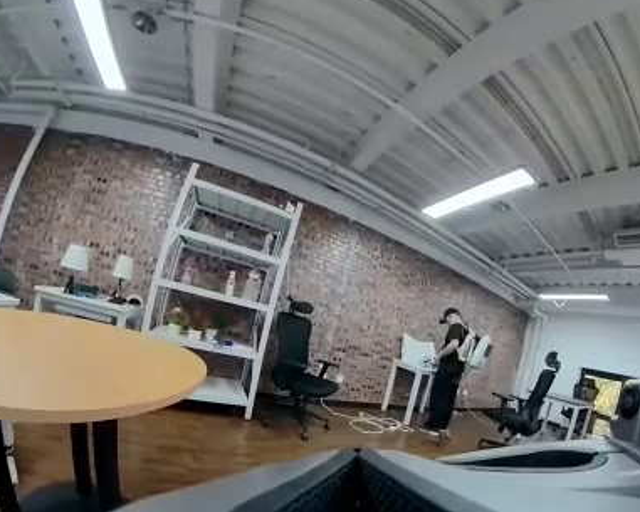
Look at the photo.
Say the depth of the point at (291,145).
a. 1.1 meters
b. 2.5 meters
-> b. 2.5 meters
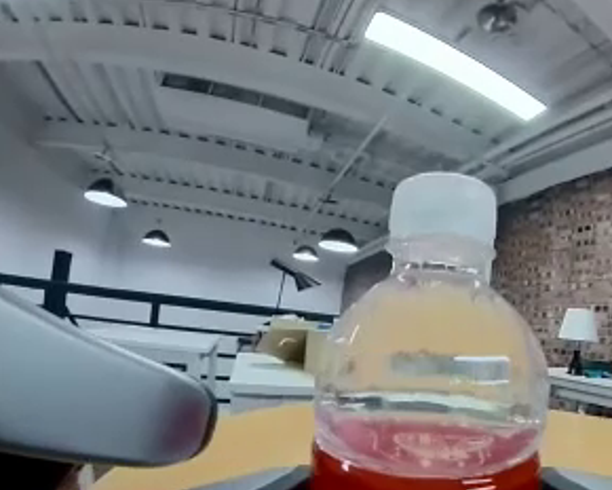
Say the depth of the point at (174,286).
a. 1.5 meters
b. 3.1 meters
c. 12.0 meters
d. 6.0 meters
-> d. 6.0 meters
